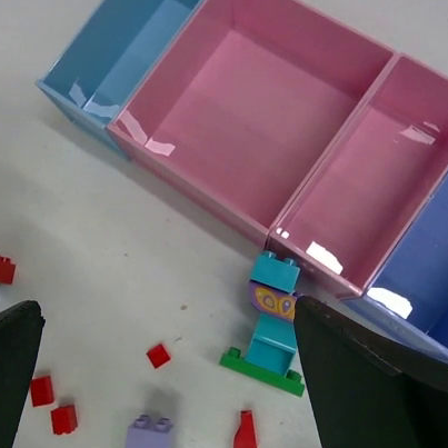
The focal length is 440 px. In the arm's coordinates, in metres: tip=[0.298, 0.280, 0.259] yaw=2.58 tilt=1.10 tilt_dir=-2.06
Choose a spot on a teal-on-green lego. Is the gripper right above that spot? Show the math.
Teal-on-green lego: at (275, 272)
Where the gripper would land: (214, 332)
Gap right in the picture ≈ 0.048 m
Gap up in the picture ≈ 0.040 m
Picture right, in the arm's axes = (cos(yaw), sin(yaw)) = (cos(2.58), sin(2.58)) = (-0.846, 0.533)
Picture up, in the arm's axes = (-sin(yaw), cos(yaw)) = (-0.533, -0.846)
Move = gap right × picture right + gap up × picture up = 0.048 × (-0.846, 0.533) + 0.040 × (-0.533, -0.846) = (-0.062, -0.008) m
Goal = tip + move = (0.298, 0.280) + (-0.062, -0.008) = (0.236, 0.272) m
Distance to move = √((-0.062)² + (-0.008)²) = 0.063 m
Lined up (within 0.02 m)? 0.063 ≥ 0.02, so no
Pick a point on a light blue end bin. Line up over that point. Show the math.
Light blue end bin: at (95, 78)
Where the gripper would land: (214, 332)
Gap right in the picture ≈ -0.105 m
Gap up in the picture ≈ 0.235 m
Picture right, in the arm's axes = (cos(yaw), sin(yaw)) = (cos(2.58), sin(2.58)) = (-0.846, 0.533)
Picture up, in the arm's axes = (-sin(yaw), cos(yaw)) = (-0.533, -0.846)
Move = gap right × picture right + gap up × picture up = -0.105 × (-0.846, 0.533) + 0.235 × (-0.533, -0.846) = (-0.036, -0.255) m
Goal = tip + move = (0.298, 0.280) + (-0.036, -0.255) = (0.262, 0.025) m
Distance to move = √((-0.036)² + (-0.255)²) = 0.258 m
Lined up before the move (within 0.02 m)? 0.258 ≥ 0.02, so no
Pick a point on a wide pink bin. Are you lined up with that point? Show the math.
Wide pink bin: at (236, 115)
Where the gripper would land: (214, 332)
Gap right in the picture ≈ 0.025 m
Gap up in the picture ≈ 0.194 m
Picture right, in the arm's axes = (cos(yaw), sin(yaw)) = (cos(2.58), sin(2.58)) = (-0.846, 0.533)
Picture up, in the arm's axes = (-sin(yaw), cos(yaw)) = (-0.533, -0.846)
Move = gap right × picture right + gap up × picture up = 0.025 × (-0.846, 0.533) + 0.194 × (-0.533, -0.846) = (-0.125, -0.151) m
Goal = tip + move = (0.298, 0.280) + (-0.125, -0.151) = (0.173, 0.129) m
Distance to move = √((-0.125)² + (-0.151)²) = 0.196 m
Lined up (within 0.02 m)? 0.196 ≥ 0.02, so no
